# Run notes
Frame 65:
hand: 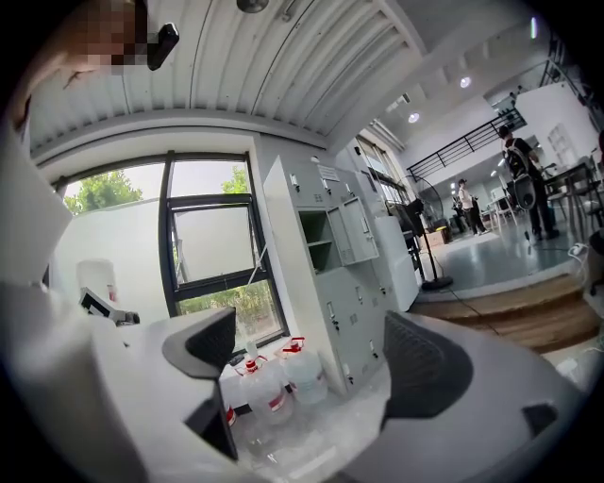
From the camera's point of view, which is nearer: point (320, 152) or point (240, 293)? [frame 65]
point (240, 293)
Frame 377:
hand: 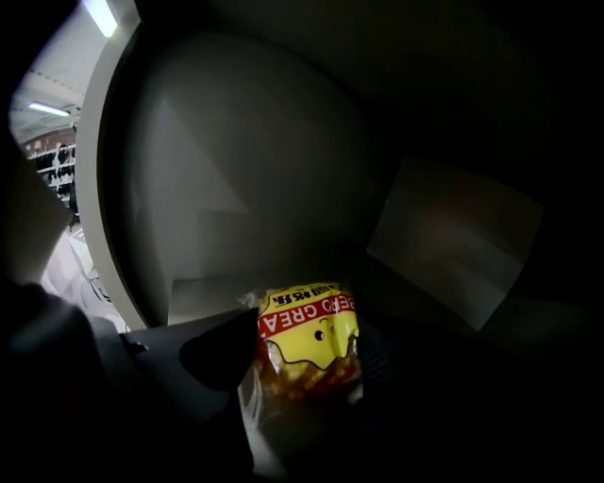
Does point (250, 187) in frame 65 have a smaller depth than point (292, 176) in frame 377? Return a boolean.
false
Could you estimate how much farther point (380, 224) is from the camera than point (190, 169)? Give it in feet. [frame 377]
0.6
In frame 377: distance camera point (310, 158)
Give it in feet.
0.4
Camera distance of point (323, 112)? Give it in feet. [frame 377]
0.4
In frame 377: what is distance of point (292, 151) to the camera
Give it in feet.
0.4
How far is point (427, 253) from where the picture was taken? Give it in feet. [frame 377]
0.7
